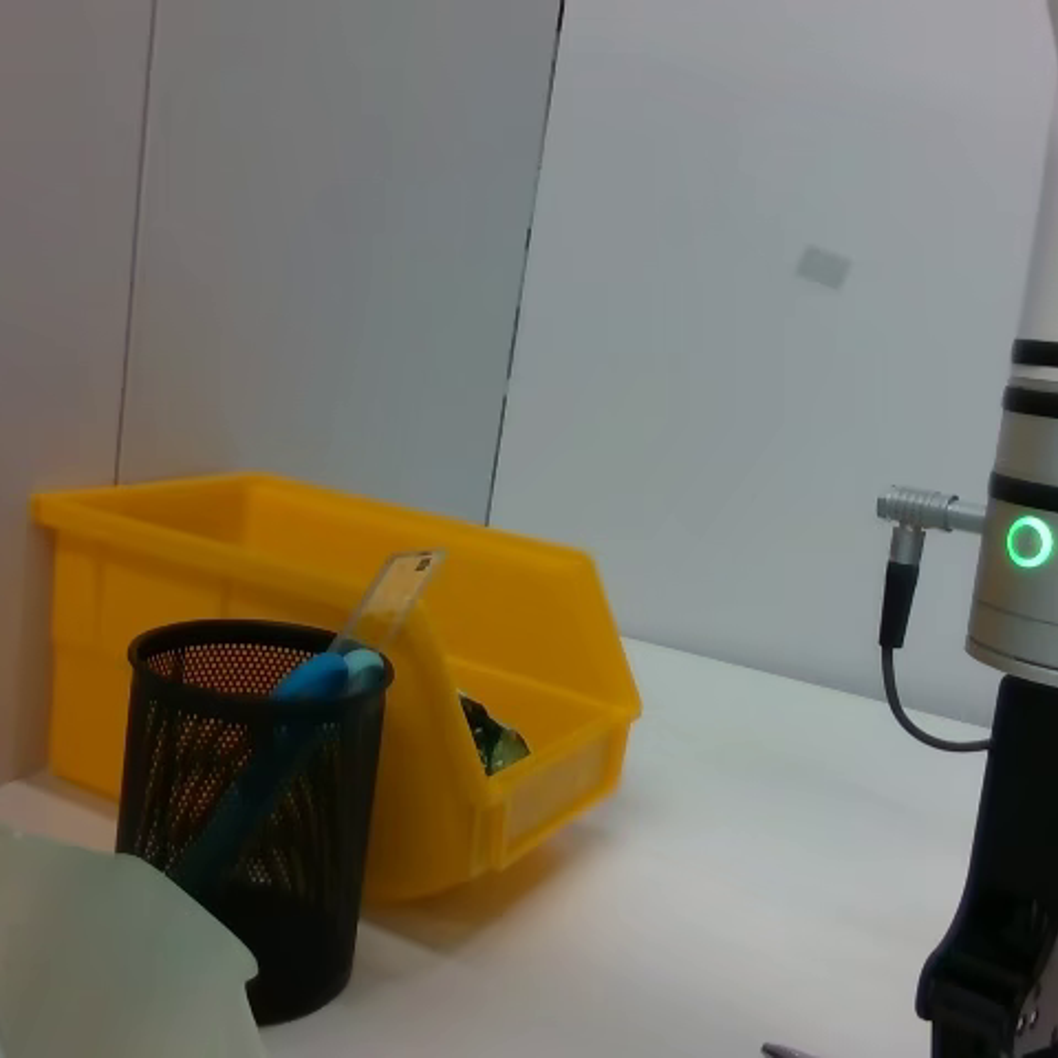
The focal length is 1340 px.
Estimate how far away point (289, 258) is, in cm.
66.1
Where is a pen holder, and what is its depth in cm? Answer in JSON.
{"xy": [217, 750], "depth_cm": 39.4}
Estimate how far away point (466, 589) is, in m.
0.594
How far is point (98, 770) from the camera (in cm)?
55.1
